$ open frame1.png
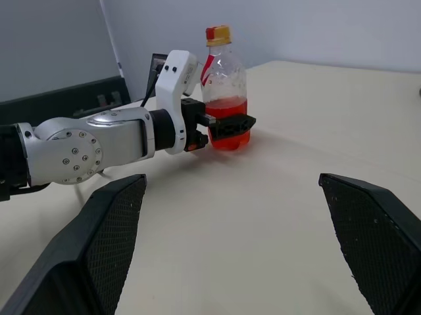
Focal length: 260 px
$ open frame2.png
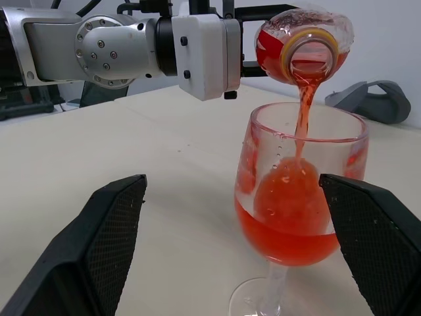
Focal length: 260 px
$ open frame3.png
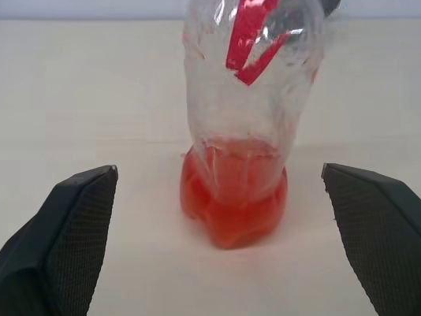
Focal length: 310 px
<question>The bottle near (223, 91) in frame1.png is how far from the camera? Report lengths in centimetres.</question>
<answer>34.2</answer>
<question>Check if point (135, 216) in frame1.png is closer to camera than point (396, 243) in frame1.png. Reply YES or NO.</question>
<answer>NO.</answer>
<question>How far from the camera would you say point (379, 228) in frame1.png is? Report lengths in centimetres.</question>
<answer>6.8</answer>
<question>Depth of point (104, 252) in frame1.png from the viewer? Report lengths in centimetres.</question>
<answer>6.4</answer>
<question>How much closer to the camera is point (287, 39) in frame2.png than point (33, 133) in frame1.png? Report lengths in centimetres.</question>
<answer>9.6</answer>
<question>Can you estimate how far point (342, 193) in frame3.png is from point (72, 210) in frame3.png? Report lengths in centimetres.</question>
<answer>7.5</answer>
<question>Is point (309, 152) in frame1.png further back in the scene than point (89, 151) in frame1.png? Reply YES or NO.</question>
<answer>YES.</answer>
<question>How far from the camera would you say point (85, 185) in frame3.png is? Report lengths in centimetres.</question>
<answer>7.6</answer>
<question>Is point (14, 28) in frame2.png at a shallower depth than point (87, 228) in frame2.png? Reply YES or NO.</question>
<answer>NO.</answer>
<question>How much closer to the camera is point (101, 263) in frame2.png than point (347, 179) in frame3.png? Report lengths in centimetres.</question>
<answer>2.7</answer>
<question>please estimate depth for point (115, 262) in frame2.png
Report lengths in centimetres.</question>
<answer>7.1</answer>
